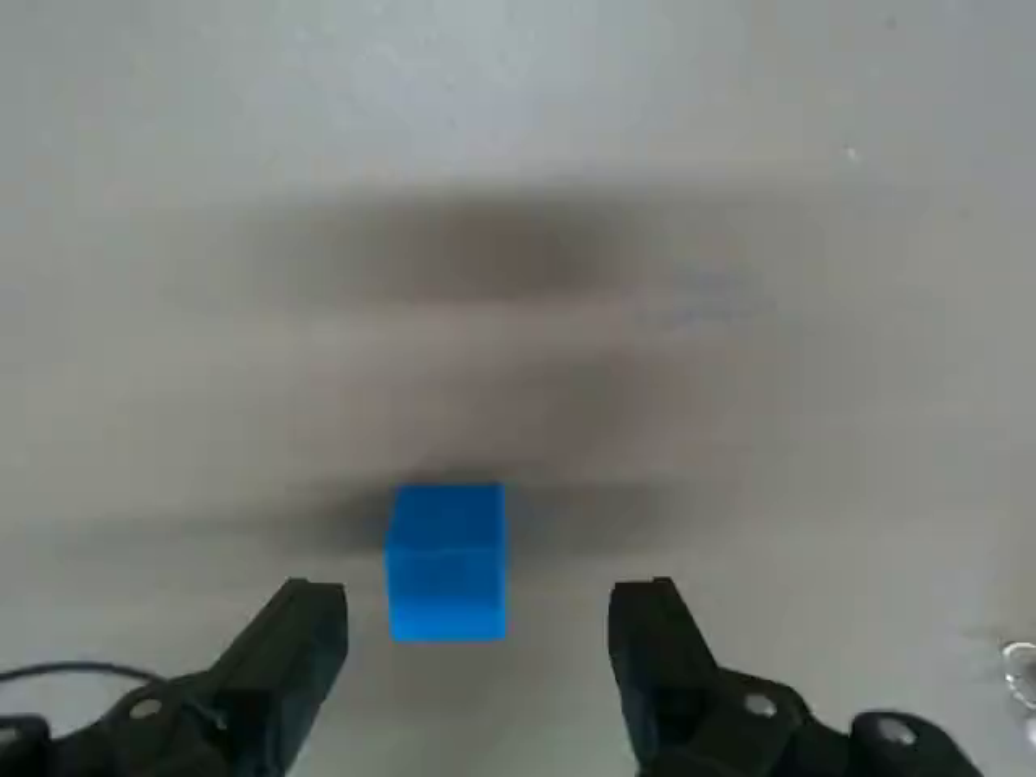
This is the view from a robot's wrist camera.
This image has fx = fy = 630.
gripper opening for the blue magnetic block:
3.5 cm
